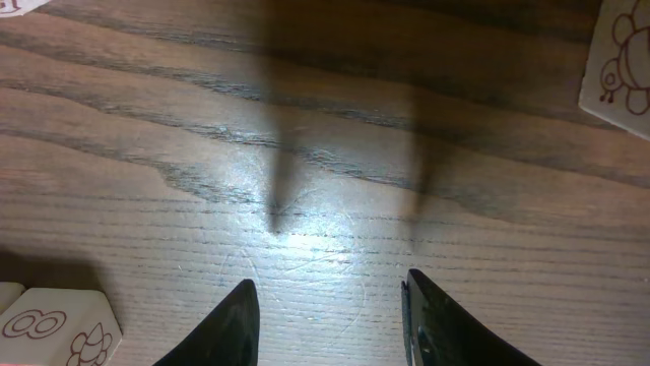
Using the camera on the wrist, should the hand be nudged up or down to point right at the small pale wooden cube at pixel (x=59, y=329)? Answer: down
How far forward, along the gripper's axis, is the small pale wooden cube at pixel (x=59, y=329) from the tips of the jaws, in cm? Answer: 1.1
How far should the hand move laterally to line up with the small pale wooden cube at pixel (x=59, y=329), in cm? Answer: left: 9.3
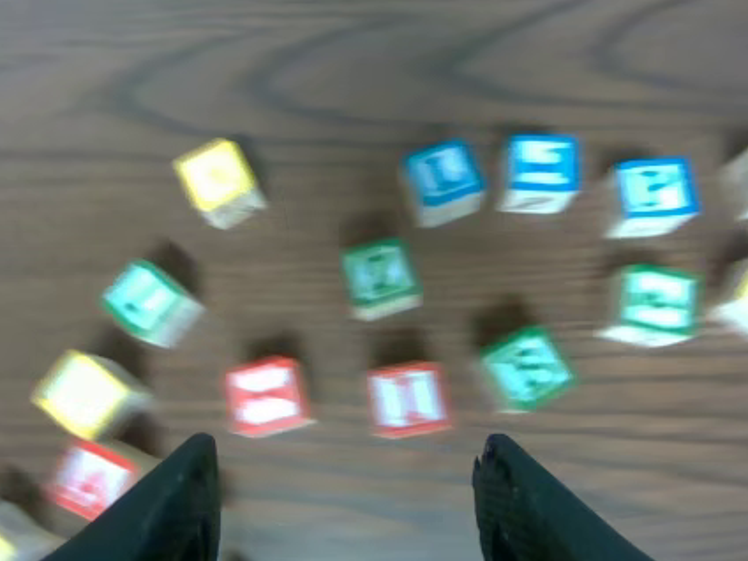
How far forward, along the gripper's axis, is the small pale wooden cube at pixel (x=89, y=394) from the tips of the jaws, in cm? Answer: 14.3
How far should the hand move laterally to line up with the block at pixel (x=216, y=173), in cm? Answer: left: 6.4
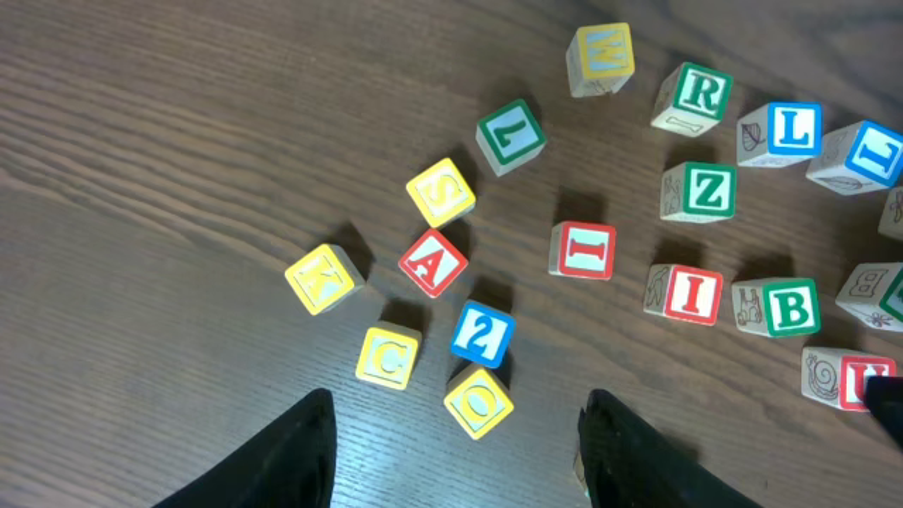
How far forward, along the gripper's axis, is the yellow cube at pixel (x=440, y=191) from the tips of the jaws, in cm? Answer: 17.7
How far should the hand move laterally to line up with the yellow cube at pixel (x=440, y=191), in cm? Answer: left: 0.7
